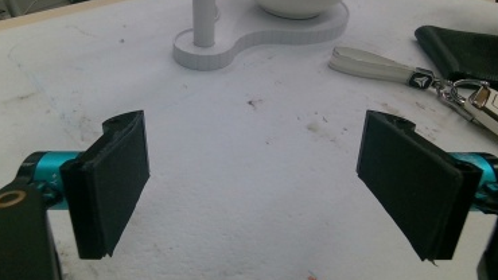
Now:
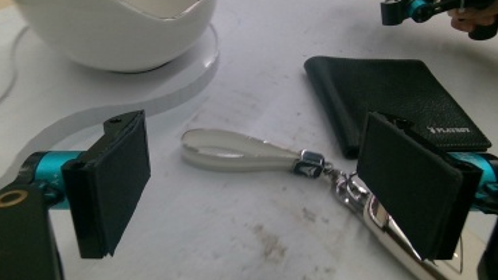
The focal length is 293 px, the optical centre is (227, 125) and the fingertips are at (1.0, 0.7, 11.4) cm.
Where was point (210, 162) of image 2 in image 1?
[350, 65]
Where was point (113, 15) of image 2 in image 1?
out of view
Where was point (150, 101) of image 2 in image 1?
[306, 33]
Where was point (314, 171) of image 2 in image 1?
[425, 82]
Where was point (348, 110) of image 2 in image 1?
[453, 54]
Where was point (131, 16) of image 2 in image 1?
out of view
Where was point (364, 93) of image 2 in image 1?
[466, 50]
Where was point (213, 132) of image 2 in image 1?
[354, 50]
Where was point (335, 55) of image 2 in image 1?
[442, 27]
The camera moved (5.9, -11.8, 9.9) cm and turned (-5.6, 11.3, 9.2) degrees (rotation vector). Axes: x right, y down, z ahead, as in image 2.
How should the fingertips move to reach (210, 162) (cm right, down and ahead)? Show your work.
Match in image 1: (350, 65)
Lens distortion: small
Corrected for the turn = (350, 65) rotated by (5.6, -11.3, -9.2) degrees = (276, 25)
Shift in y = 25 - 162 = -137 px
Pixels from centre = 25 - 125 = -100 px
Depth = (focal length * move down - pixels from centre * move ahead) / shift = (293 * (-11.8) - (-100) * 9.9) / (-137) = (-3457.4 - (-990)) / (-137) = -2467.4 / (-137) = 18.0 cm
Right of the camera = (x - centre x) * depth / focal length = (210 - 227) * 18.0 / 293 = -1.0 cm
Down from the camera = (y - centre y) * depth / focal length = (162 - 125) * 18.0 / 293 = 2.3 cm
From the fingertips = (right, down, depth) - fingertips = (-1.0, 2.3, 18.0) - (1.0, 0.7, 11.4) = (-2.0, 1.6, 6.6) cm
Would the fingertips close on that exact spot? no
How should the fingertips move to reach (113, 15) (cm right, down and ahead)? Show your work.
Match in image 1: out of view, so can't triangulate
Depth ≈ 15.9 cm
Right of the camera = (x - centre x) * depth / focal length = (113 - 227) * 15.9 / 293 = -6.2 cm
Down from the camera = (y - centre y) * depth / focal length = (15 - 125) * 15.9 / 293 = -6.0 cm
From the fingertips = (right, down, depth) - fingertips = (-6.2, -6.0, 15.9) - (1.0, 0.7, 11.4) = (-7.2, -6.7, 4.5) cm
Would the fingertips close on that exact spot? no
